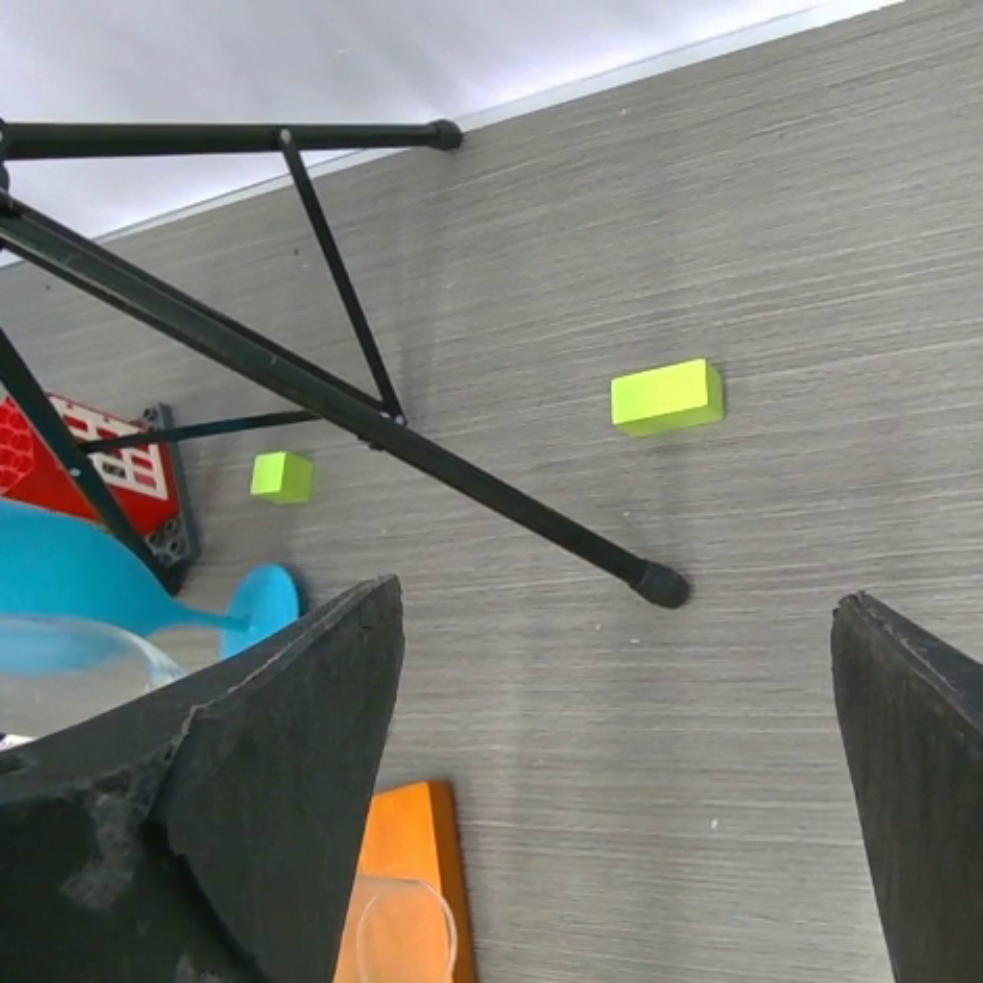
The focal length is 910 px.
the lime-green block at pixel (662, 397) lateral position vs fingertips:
0.8 inches to the right
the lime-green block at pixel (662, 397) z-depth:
17.3 inches
